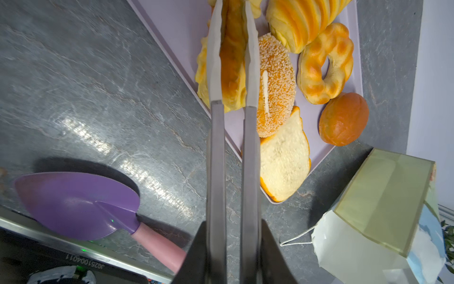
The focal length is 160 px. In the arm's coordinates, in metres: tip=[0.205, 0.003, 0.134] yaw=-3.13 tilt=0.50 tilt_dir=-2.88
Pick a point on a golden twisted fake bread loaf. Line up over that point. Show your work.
Golden twisted fake bread loaf: at (333, 44)
Where the gripper would land: (180, 151)
Error right in the image ≈ 0.213 m
Error up in the image ≈ 0.122 m
Image right, in the arm's axes = (cos(yaw), sin(yaw)) = (cos(-3.13), sin(-3.13)) = (-1.000, -0.012)
Image up, in the arm's axes = (-sin(yaw), cos(yaw)) = (0.012, -1.000)
Move = error right × image right + error up × image up = 0.213 × (-1.000, -0.012) + 0.122 × (0.012, -1.000) = (-0.212, -0.125) m
Target = tip + move = (0.205, 0.003) + (-0.212, -0.125) = (-0.007, -0.122) m
Length of the move = √((-0.212)² + (-0.125)²) = 0.246 m
Lined up to begin with (within 0.02 m)? 0.246 ≥ 0.02, so no
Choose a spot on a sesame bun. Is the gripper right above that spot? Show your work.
Sesame bun: at (275, 108)
Where the gripper would land: (180, 151)
Error right in the image ≈ 0.097 m
Error up in the image ≈ 0.051 m
Image right, in the arm's axes = (cos(yaw), sin(yaw)) = (cos(-3.13), sin(-3.13)) = (-1.000, -0.012)
Image up, in the arm's axes = (-sin(yaw), cos(yaw)) = (0.012, -1.000)
Move = error right × image right + error up × image up = 0.097 × (-1.000, -0.012) + 0.051 × (0.012, -1.000) = (-0.096, -0.052) m
Target = tip + move = (0.205, 0.003) + (-0.096, -0.052) = (0.109, -0.049) m
Length of the move = √((-0.096)² + (-0.052)²) = 0.109 m
Lined up (within 0.02 m)? 0.109 ≥ 0.02, so no
